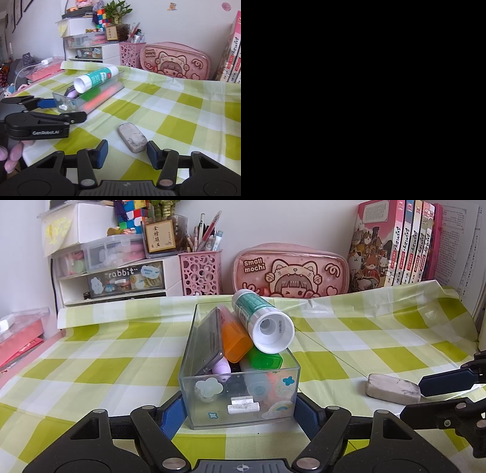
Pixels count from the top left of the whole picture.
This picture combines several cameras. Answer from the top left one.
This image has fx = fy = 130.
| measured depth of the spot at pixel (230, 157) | 0.122 meters. |
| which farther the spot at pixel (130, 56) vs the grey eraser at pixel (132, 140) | The spot at pixel (130, 56). |
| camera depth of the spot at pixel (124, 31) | 0.475 meters. |
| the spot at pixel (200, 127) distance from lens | 0.187 meters. |
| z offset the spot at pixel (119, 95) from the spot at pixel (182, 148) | 0.147 meters. |
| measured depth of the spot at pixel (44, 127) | 0.129 meters. |
